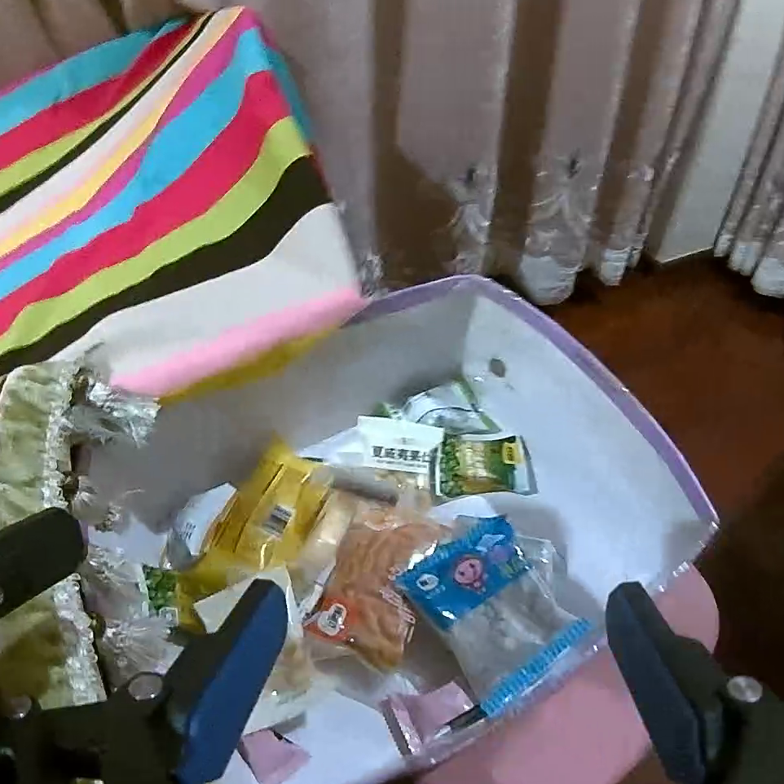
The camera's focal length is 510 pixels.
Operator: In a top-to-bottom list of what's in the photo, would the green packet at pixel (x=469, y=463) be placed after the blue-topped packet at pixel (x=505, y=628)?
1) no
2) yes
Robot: 1) no
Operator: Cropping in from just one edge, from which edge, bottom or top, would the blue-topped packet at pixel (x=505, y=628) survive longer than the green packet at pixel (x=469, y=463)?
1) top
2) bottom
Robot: 1) top
